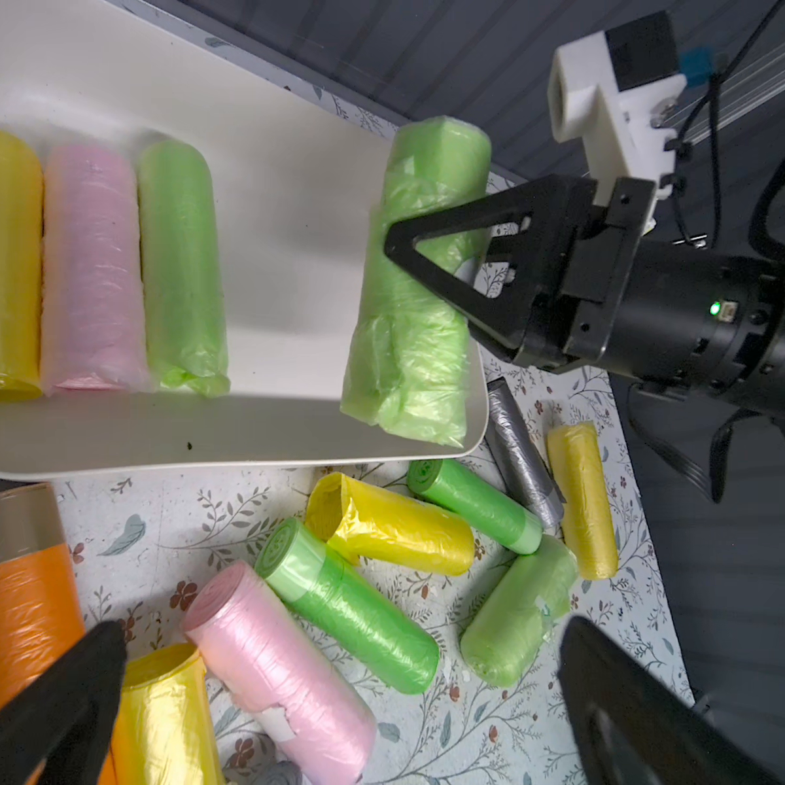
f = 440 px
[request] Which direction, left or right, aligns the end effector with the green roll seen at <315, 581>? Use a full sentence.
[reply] To reach the green roll seen at <315, 581>, the hand has to go left.
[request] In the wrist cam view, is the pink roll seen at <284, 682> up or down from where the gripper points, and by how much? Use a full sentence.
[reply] In the wrist camera image, the vertical offset of the pink roll seen at <284, 682> from the gripper's pointing line is 15.9 cm down.
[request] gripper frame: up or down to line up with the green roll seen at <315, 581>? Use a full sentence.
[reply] In the tool frame, pointing straight at the green roll seen at <315, 581> requires the gripper to move down.
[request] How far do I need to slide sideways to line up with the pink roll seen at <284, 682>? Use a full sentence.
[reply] The side offset from the fingertips to the pink roll seen at <284, 682> works out to 3.0 cm to the left.
